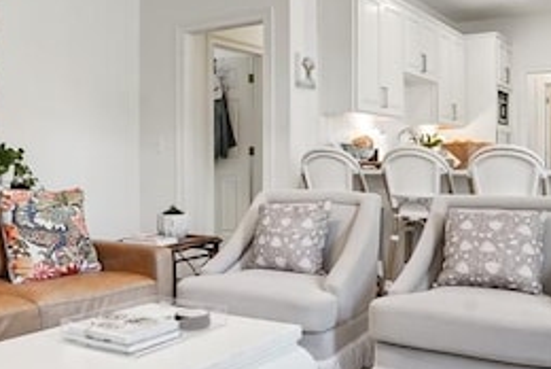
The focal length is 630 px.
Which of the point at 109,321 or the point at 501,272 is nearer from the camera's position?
the point at 109,321

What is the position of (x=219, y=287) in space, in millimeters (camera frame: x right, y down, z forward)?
(-273, 492, 3022)

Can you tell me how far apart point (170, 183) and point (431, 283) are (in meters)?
2.69

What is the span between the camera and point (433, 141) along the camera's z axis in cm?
549

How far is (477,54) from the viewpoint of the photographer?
24.3 ft

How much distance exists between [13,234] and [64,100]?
6.14ft

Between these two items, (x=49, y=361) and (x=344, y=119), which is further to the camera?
(x=344, y=119)

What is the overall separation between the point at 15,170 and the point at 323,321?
2.51 m

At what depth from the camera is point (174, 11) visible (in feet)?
16.8

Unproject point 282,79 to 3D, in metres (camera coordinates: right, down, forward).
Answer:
(0.05, -0.77, 4.69)

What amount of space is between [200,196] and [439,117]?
2.89m

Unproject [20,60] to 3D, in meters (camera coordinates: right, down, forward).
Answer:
(-1.81, -0.87, 4.42)

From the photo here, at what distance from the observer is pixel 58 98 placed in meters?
4.69

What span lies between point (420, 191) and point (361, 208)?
3.59 feet

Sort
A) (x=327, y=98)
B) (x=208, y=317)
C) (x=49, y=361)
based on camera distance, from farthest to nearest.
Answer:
1. (x=327, y=98)
2. (x=208, y=317)
3. (x=49, y=361)

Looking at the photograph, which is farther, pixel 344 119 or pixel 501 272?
pixel 344 119

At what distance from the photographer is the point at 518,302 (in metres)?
2.57

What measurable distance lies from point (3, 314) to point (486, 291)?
80.7 inches

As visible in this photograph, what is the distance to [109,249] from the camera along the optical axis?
349 centimetres

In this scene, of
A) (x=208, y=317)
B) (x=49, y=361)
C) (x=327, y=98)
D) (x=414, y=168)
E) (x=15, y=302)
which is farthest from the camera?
(x=327, y=98)

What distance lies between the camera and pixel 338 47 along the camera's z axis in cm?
496

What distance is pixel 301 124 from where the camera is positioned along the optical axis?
4.82m

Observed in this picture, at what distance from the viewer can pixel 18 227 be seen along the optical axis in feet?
10.3
